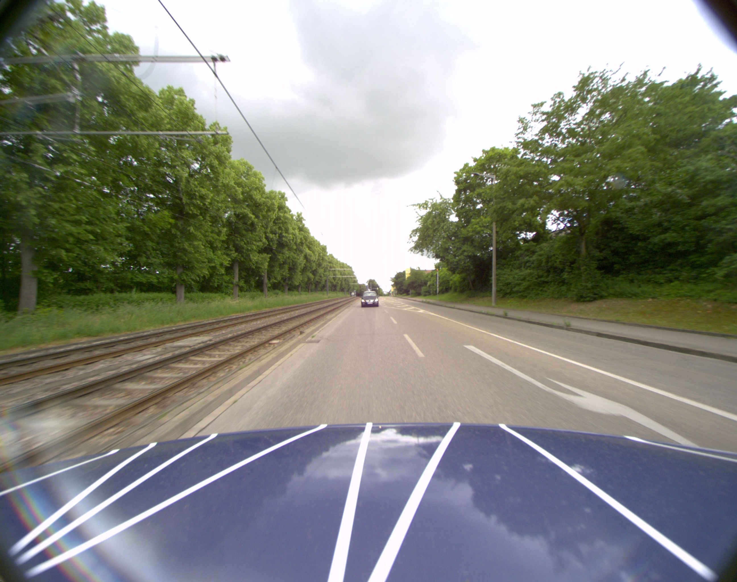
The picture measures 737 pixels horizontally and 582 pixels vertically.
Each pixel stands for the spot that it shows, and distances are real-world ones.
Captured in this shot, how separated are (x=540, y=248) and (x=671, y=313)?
1144 centimetres

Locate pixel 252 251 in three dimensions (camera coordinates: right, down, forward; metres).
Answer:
(-12.57, -4.49, 27.83)

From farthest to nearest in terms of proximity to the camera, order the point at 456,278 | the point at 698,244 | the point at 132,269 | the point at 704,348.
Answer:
the point at 456,278, the point at 132,269, the point at 698,244, the point at 704,348

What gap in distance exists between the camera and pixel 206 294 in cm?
2160

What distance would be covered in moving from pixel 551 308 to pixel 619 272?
373cm

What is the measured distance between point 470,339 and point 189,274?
1910cm

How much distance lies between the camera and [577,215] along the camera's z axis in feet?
46.3

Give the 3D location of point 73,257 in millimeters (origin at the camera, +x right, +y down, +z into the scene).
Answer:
(-12165, -1505, 10622)

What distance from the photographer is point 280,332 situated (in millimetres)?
11763

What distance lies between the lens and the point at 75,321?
9175 mm

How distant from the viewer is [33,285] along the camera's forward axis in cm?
1026

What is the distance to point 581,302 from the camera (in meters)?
14.7

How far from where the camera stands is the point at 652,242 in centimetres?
1183

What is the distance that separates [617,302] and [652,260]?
240 cm

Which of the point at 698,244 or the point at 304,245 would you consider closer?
the point at 698,244

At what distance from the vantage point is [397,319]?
1452 centimetres

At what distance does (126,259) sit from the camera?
50.7 ft

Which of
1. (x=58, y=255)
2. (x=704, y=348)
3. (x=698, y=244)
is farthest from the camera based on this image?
(x=698, y=244)

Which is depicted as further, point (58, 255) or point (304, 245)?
point (304, 245)

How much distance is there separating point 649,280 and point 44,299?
91.9 feet

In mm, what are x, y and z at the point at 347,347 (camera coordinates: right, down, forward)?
(-671, 1598, 7661)

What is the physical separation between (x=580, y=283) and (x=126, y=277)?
26.3m

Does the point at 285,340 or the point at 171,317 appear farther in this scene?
the point at 171,317
